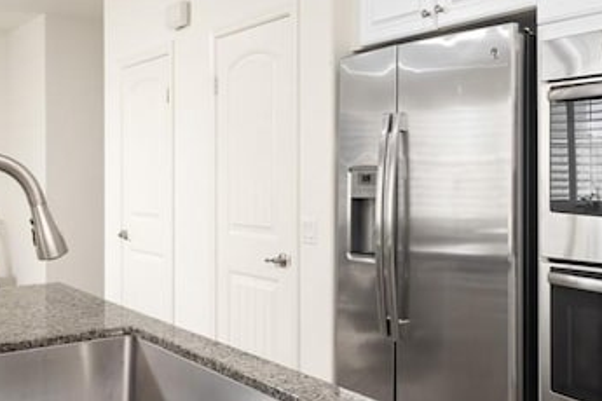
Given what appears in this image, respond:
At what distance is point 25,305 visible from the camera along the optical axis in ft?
6.80

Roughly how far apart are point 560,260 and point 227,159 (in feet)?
6.39

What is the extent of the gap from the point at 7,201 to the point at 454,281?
5551mm

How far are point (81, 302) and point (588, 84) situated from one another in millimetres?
1586

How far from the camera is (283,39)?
311cm

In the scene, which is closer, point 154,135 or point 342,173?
point 342,173

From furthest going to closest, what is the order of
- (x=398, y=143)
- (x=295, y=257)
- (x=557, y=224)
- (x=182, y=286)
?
(x=182, y=286) > (x=295, y=257) > (x=398, y=143) > (x=557, y=224)

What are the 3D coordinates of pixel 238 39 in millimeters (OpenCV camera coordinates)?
(-298, -786, 3439)

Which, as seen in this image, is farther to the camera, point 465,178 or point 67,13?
point 67,13

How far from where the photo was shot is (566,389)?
1.97 m

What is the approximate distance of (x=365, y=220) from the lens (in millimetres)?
2668

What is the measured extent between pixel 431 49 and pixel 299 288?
120 cm

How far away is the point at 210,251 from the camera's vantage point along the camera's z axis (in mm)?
3671

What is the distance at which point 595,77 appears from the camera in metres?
1.87

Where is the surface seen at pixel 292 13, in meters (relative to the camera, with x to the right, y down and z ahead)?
(-0.03, -0.81, 3.03)

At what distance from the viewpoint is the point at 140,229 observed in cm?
450

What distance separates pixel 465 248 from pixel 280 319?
3.84 feet

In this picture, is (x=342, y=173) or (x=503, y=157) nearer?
(x=503, y=157)

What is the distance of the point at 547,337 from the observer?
201cm

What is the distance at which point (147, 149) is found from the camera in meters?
4.42

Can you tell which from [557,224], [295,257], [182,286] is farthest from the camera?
[182,286]

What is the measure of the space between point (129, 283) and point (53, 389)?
301cm

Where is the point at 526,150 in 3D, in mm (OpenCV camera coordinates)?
(698, -154, 2085)
